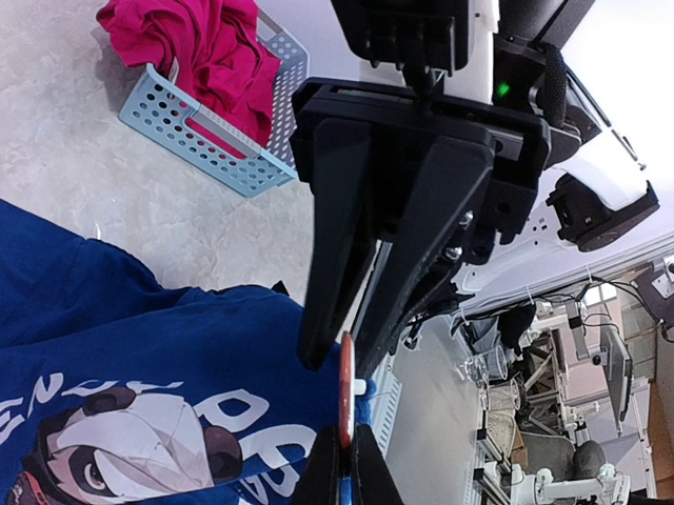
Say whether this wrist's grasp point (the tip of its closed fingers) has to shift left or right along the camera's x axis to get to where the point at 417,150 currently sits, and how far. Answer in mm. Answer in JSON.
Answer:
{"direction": "right", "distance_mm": 27}

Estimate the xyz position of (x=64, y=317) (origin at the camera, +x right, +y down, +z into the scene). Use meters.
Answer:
(-0.199, 0.050, 0.216)

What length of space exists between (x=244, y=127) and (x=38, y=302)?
337 millimetres

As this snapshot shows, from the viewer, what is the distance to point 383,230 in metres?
0.154

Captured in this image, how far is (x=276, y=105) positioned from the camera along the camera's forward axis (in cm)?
50.8

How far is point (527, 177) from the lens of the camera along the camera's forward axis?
4.92 inches

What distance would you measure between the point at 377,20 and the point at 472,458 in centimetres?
89.8

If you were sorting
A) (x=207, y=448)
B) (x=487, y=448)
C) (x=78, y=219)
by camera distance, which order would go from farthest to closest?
(x=487, y=448) → (x=78, y=219) → (x=207, y=448)

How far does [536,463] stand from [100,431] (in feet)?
5.672

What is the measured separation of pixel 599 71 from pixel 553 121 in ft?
1.577

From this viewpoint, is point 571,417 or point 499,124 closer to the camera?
point 499,124

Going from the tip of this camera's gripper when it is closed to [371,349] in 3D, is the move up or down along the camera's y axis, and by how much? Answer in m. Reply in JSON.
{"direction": "up", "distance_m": 0.022}

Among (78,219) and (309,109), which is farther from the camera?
(78,219)

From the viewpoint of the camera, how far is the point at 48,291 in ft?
0.698

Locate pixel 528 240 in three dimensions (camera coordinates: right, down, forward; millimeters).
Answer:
(250, -10, 435)

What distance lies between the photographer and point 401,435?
53.0 cm

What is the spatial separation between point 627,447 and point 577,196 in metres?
3.700

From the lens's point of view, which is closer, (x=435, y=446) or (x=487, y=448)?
(x=435, y=446)

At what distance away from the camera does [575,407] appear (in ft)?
8.465

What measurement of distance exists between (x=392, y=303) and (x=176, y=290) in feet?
0.797

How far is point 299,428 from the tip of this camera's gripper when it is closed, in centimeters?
2.4

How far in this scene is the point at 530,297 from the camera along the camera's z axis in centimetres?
78.3

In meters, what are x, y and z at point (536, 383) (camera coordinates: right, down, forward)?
(2.225, 1.501, 3.486)

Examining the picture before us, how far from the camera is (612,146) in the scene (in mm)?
245

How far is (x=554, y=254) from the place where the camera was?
27.63 inches

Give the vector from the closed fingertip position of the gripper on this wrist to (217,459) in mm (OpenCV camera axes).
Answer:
(-41, 19, 14)

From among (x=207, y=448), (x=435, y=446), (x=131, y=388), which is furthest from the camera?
(x=435, y=446)
